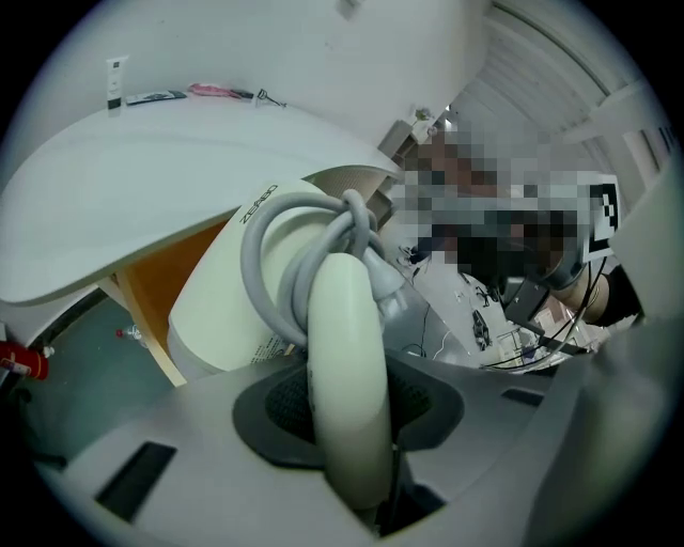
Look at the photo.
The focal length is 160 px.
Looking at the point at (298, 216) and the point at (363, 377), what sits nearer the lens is the point at (363, 377).
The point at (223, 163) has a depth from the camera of 11.5 cm.
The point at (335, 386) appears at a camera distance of 6.7 cm.
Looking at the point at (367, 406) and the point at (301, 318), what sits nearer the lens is the point at (367, 406).
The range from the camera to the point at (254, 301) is 7.2 cm.
